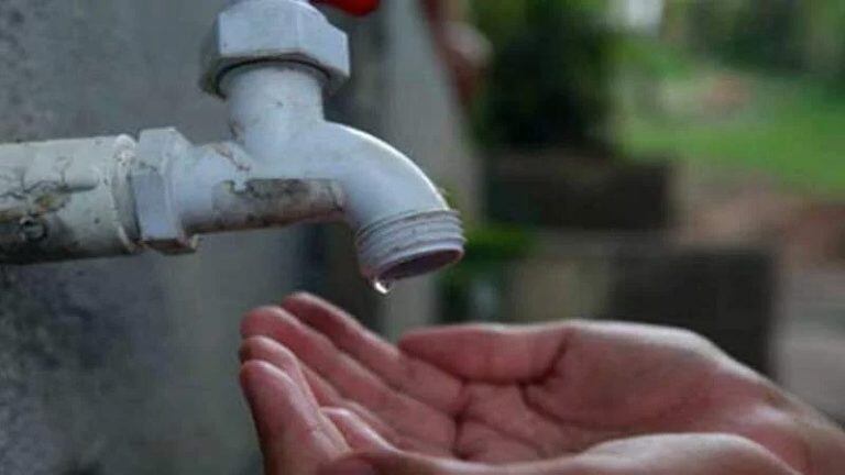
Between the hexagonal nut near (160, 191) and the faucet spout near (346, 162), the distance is 4.6 cm.
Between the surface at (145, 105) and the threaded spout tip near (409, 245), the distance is 17.8 cm.
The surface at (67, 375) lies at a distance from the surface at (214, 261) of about 18.1 cm.
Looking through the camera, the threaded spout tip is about 51.4 cm away.
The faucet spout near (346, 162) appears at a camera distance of 52.9 cm.
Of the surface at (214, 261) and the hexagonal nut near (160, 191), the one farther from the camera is the surface at (214, 261).
